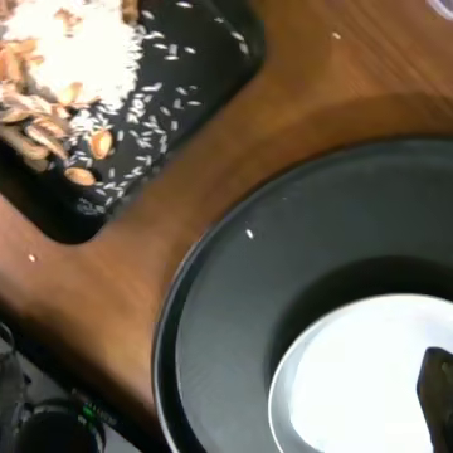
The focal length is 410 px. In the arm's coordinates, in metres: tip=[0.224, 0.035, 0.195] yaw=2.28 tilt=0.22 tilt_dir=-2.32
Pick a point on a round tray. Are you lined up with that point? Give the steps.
Round tray: pixel (434, 218)
Where the gripper would land: (231, 210)
Gap right in the picture ≈ 0.147 m
Gap up in the picture ≈ -0.006 m
Picture right, in the arm's axes = (cos(yaw), sin(yaw)) = (cos(2.28), sin(2.28)) = (-0.651, 0.759)
Picture up, in the arm's axes = (-sin(yaw), cos(yaw)) = (-0.759, -0.651)
Move = gap right * picture right + gap up * picture up = 0.147 * (-0.651, 0.759) + (-0.006) * (-0.759, -0.651) = (-0.091, 0.115) m
Target = tip + move = (0.224, 0.035) + (-0.091, 0.115) = (0.133, 0.150) m
Length of the move = sqrt((-0.091)^2 + 0.115^2) = 0.147 m
Lined up (within 0.02 m)? 0.147 >= 0.02, so no
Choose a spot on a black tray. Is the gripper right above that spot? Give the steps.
Black tray: pixel (217, 27)
Where the gripper would land: (231, 210)
Gap right in the picture ≈ -0.011 m
Gap up in the picture ≈ 0.120 m
Picture right, in the arm's axes = (cos(yaw), sin(yaw)) = (cos(2.28), sin(2.28)) = (-0.651, 0.759)
Picture up, in the arm's axes = (-sin(yaw), cos(yaw)) = (-0.759, -0.651)
Move = gap right * picture right + gap up * picture up = -0.011 * (-0.651, 0.759) + 0.120 * (-0.759, -0.651) = (-0.084, -0.086) m
Target = tip + move = (0.224, 0.035) + (-0.084, -0.086) = (0.140, -0.051) m
Length of the move = sqrt((-0.084)^2 + (-0.086)^2) = 0.120 m
Lined up (within 0.02 m)? 0.120 >= 0.02, so no
